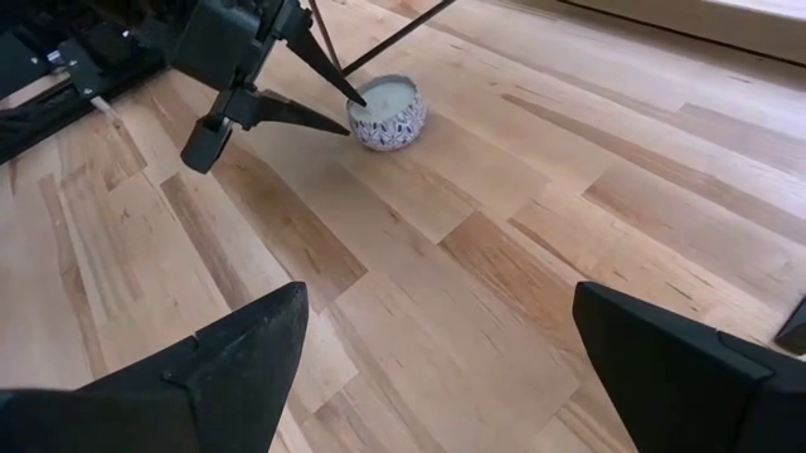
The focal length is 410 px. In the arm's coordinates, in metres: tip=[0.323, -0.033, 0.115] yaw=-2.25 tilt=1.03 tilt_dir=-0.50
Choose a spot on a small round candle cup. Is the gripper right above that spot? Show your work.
Small round candle cup: pixel (387, 121)
Spot straight below the gripper: (504, 407)
Offset right in the image ≈ -0.056 m
Offset up in the image ≈ 0.198 m
Image right, in the arm's axes = (cos(yaw), sin(yaw)) = (cos(-2.25), sin(-2.25)) = (-0.628, -0.778)
Image up, in the arm's axes = (-sin(yaw), cos(yaw)) = (0.778, -0.628)
Move = offset right × image right + offset up × image up = -0.056 × (-0.628, -0.778) + 0.198 × (0.778, -0.628) = (0.189, -0.081) m
Target = tip + move = (0.323, -0.033) + (0.189, -0.081) = (0.512, -0.114) m
Length of the move = √(0.189² + (-0.081)²) = 0.206 m
Lined up (within 0.02 m)? 0.206 ≥ 0.02, so no
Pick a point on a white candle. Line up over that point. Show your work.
White candle: pixel (391, 96)
Spot straight below the gripper: (504, 407)
Offset right in the image ≈ -0.054 m
Offset up in the image ≈ 0.230 m
Image right, in the arm's axes = (cos(yaw), sin(yaw)) = (cos(-2.25), sin(-2.25)) = (-0.628, -0.778)
Image up, in the arm's axes = (-sin(yaw), cos(yaw)) = (0.778, -0.628)
Move = offset right × image right + offset up × image up = -0.054 × (-0.628, -0.778) + 0.230 × (0.778, -0.628) = (0.213, -0.102) m
Target = tip + move = (0.323, -0.033) + (0.213, -0.102) = (0.536, -0.135) m
Length of the move = √(0.213² + (-0.102)²) = 0.236 m
Already lined up (within 0.02 m)? 0.236 ≥ 0.02, so no
